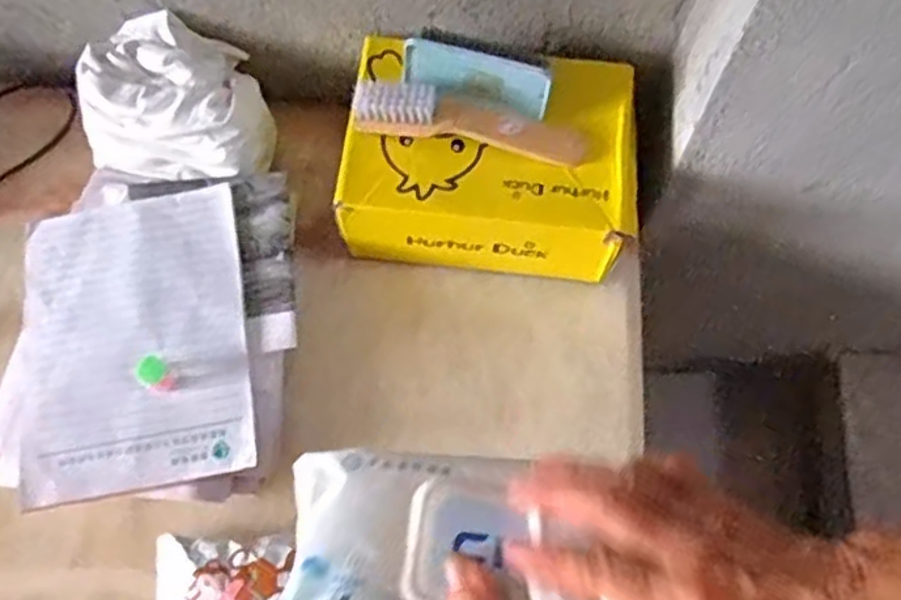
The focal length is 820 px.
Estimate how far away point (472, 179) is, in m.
0.693
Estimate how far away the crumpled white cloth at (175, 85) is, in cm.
78.2
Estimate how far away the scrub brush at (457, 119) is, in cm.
70.8
